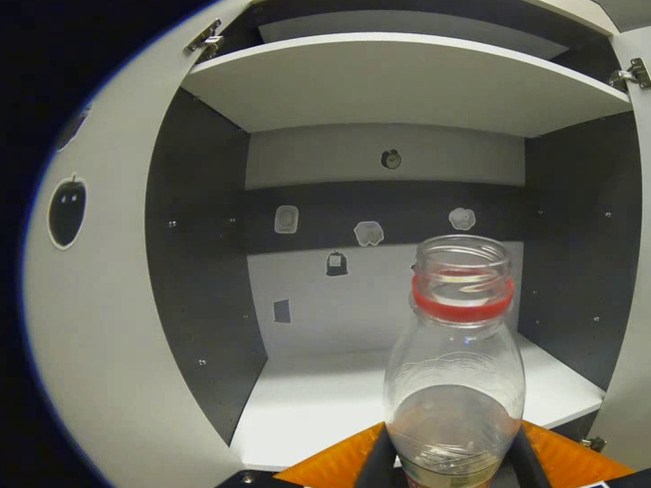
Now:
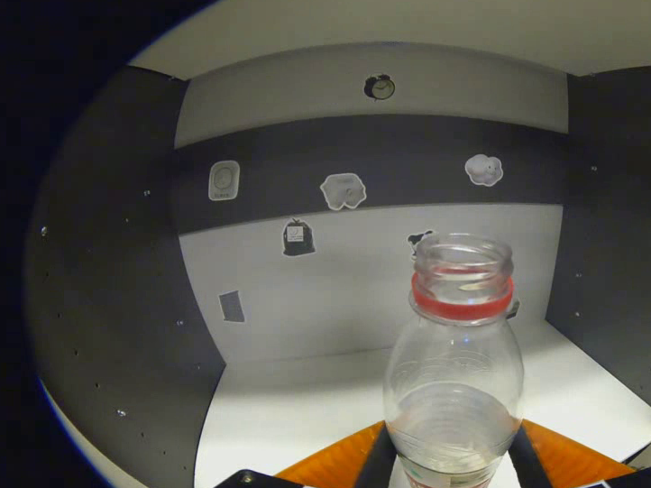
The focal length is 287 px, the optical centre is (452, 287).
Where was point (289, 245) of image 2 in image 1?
[330, 269]
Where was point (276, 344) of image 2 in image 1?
[312, 340]
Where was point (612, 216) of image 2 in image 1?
[555, 245]
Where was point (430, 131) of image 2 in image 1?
[426, 192]
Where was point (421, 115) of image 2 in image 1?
[420, 181]
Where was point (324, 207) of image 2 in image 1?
[355, 244]
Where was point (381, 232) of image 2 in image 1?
[395, 262]
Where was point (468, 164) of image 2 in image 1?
[451, 215]
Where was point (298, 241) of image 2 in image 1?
[337, 266]
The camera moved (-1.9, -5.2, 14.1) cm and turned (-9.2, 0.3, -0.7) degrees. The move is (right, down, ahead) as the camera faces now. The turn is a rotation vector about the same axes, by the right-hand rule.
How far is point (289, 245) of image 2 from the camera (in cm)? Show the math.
Same point in image 1: (330, 269)
Lens distortion: too large to triangulate
Estimated depth ~ 26.7 cm
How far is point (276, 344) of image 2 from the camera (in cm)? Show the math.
Same point in image 1: (312, 340)
Lens distortion: too large to triangulate
Estimated depth ~ 30.6 cm
